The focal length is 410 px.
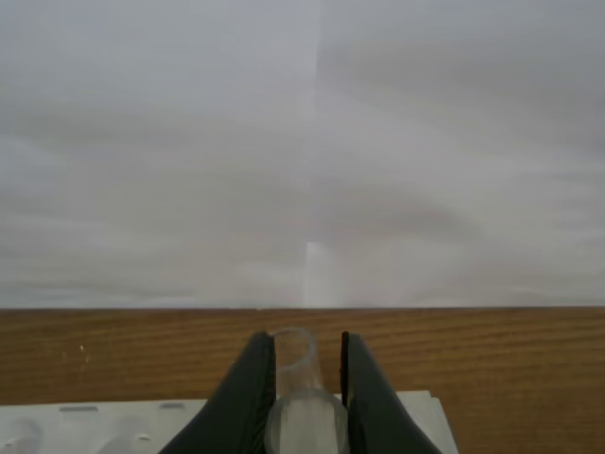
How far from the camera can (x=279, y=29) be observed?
21.1 centimetres

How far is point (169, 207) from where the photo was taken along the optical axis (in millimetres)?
261

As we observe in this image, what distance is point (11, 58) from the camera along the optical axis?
214mm

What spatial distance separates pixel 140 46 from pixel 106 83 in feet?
0.094

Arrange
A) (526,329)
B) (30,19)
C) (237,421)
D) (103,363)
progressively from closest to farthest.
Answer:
(237,421)
(30,19)
(103,363)
(526,329)

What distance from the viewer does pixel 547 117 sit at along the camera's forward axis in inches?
9.47

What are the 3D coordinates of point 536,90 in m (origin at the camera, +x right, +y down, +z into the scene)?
(0.133, -0.078, 0.232)

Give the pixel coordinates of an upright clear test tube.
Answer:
(294, 366)

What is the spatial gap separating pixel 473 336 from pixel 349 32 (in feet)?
0.700

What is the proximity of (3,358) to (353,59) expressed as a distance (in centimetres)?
28.3

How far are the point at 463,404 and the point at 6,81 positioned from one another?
312 millimetres

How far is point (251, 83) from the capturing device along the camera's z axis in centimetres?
22.4

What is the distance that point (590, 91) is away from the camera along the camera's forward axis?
0.234m

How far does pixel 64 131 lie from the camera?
0.235 meters

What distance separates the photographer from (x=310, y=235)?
0.274 m

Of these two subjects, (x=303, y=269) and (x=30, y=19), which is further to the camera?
(x=303, y=269)

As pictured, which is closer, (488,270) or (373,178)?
(373,178)

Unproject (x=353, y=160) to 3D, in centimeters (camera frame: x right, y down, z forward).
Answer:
(3.1, -4.0, 24.9)
